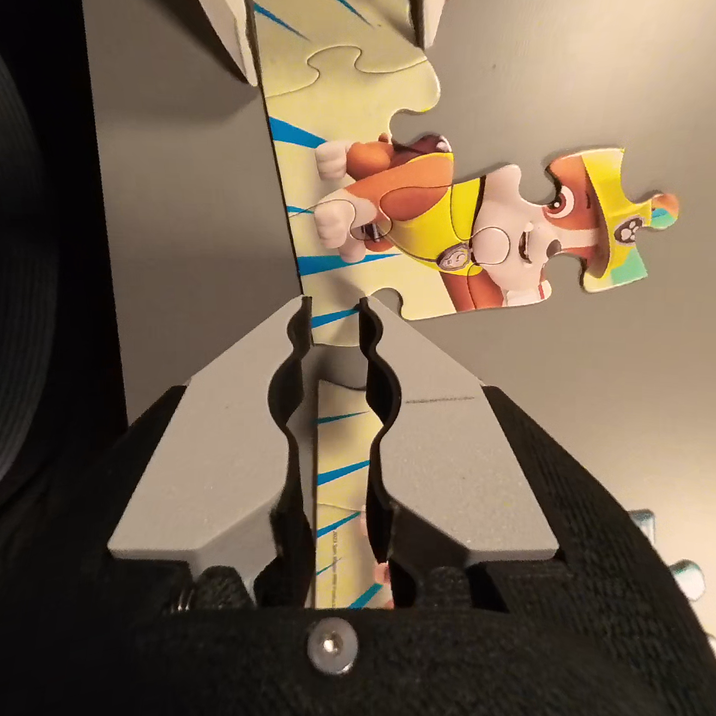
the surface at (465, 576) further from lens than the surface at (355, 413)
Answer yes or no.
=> No
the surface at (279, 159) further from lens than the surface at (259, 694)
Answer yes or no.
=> Yes
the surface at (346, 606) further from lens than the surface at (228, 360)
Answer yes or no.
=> Yes
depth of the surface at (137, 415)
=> Approximately 16.0 centimetres.
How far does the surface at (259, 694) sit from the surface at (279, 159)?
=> Roughly 15.2 centimetres in a straight line.
